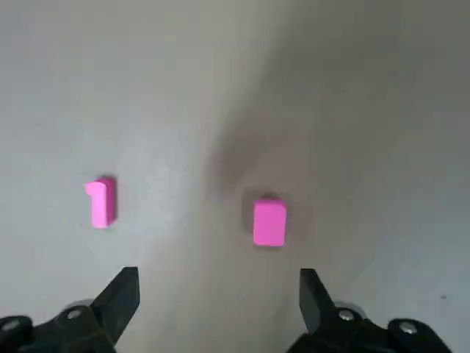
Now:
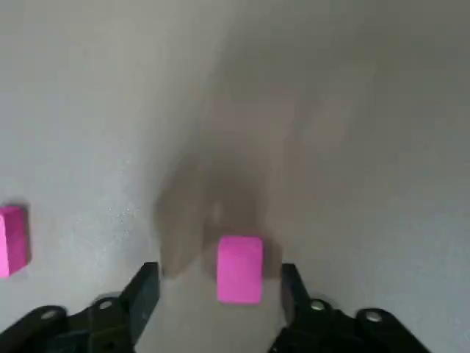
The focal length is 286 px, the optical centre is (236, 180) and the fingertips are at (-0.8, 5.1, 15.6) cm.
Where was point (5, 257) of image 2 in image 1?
[104, 213]
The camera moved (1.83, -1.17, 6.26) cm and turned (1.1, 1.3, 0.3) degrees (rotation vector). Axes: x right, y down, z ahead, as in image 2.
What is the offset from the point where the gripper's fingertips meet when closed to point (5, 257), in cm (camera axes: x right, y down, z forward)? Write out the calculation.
In image 1: (104, 213)
Lens distortion: small
With the camera's turn undone = (104, 213) rotated by (-1.1, -1.3, -0.3) degrees = (96, 220)
Disparity in x = 96 - 5 = 91 px
Pixels from centre = 96 - 236 = -140 px
Depth = (focal length × move right - pixels from centre × move ahead) / disparity = (286 × 1.83 - (-140) × 6.26) / 91 = (523.38 - (-876.4)) / 91 = 1399.78 / 91 = 15.4 cm
Right of the camera ≈ -12.6 cm
Down from the camera ≈ 4.2 cm
Offset = (right, down, depth) - fingertips = (-12.6, 4.2, 15.4) - (-0.8, 5.1, 15.6) = (-11.8, -0.9, -0.2) cm
Is that point where the fingertips would close? no
